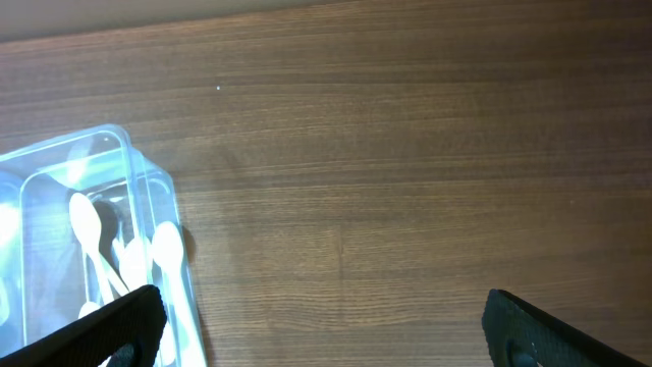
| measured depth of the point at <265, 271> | 341 millimeters |
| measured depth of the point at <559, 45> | 395 millimeters |
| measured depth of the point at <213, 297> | 336 millimeters |
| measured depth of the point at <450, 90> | 386 millimeters |
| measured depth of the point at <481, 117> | 375 millimeters |
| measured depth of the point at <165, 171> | 374 millimeters |
